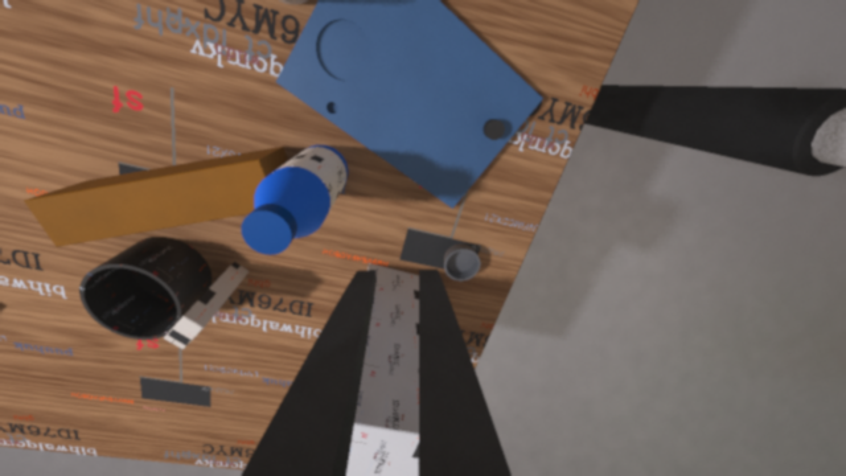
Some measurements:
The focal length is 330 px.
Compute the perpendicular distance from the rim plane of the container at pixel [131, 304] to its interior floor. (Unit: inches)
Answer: 2.4
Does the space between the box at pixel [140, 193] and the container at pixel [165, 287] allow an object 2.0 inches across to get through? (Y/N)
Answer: N
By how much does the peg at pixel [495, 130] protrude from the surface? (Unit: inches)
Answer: 0.5
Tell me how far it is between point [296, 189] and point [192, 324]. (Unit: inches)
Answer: 7.2
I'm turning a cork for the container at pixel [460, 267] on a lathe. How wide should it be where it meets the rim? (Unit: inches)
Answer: 1.5
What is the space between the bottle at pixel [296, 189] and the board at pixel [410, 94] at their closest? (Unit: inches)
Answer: 0.9
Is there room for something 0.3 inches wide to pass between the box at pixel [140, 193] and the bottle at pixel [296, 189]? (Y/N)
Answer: N
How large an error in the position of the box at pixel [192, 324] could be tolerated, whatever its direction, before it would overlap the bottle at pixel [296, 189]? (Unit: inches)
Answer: 5.2
